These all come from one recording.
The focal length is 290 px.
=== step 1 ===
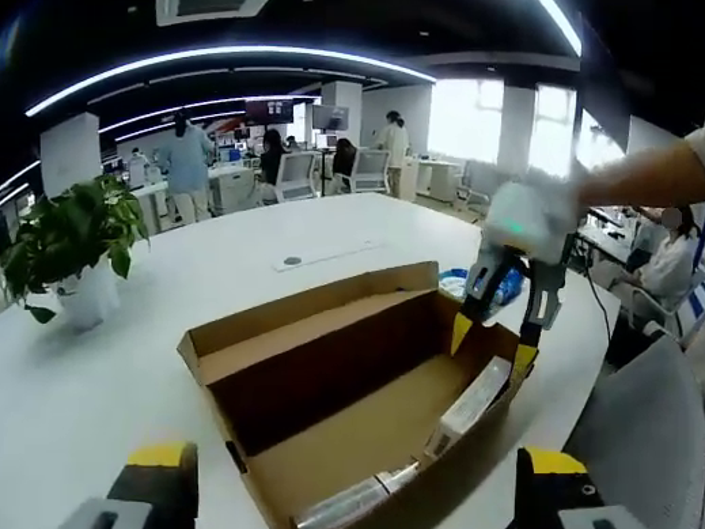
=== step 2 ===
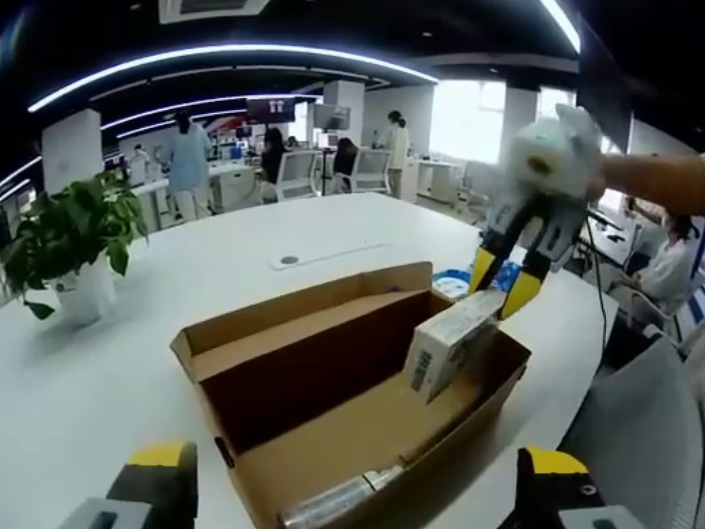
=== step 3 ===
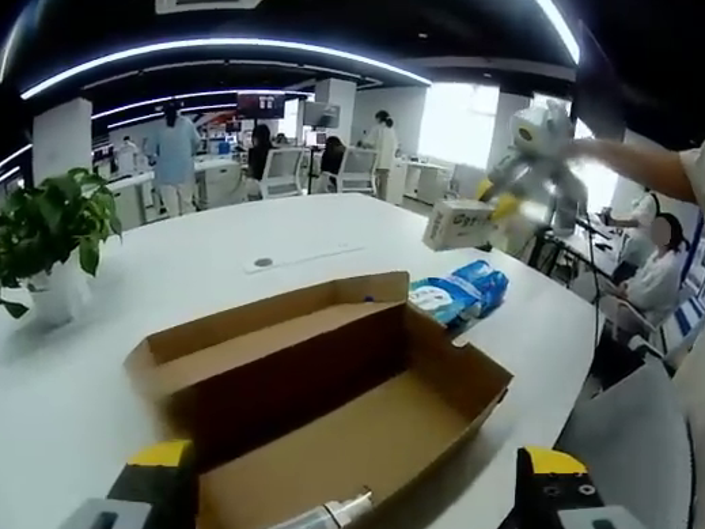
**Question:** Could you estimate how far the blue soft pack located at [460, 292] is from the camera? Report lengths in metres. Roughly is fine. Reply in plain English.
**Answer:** Its depth is about 0.47 m.

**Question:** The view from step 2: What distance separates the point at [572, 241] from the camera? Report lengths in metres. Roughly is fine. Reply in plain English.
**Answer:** I'd say 0.20 m.

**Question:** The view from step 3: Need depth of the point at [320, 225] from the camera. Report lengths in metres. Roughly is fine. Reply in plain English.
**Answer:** Its depth is about 0.86 m.

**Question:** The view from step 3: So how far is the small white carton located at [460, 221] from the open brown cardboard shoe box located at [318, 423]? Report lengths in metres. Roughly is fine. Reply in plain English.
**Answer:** I get 0.29 m.

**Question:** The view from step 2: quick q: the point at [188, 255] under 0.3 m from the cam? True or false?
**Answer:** False

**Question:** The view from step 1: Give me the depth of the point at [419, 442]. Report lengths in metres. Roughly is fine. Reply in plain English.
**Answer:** It's roughly 0.24 m from the lens.

